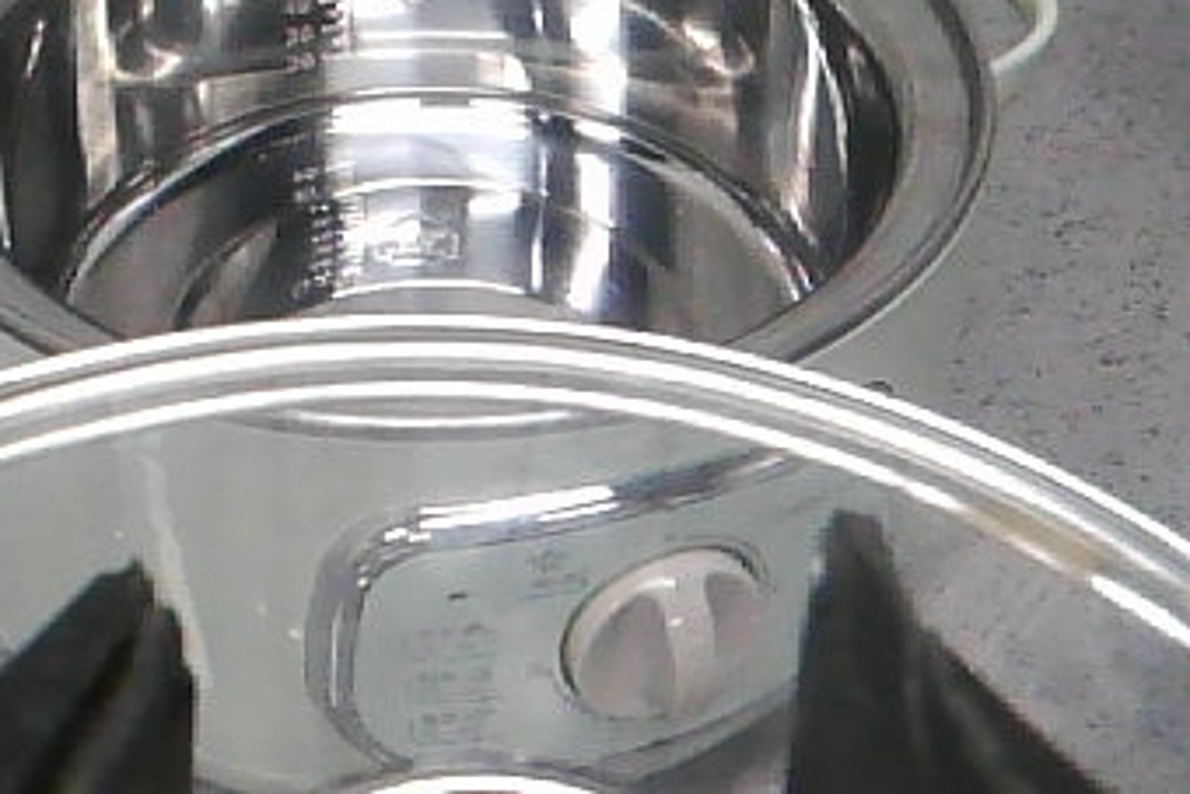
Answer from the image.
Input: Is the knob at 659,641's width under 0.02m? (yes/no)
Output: No.
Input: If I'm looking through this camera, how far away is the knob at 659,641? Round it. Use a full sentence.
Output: From where the picture was taken, the knob at 659,641 is about 0.31m away.
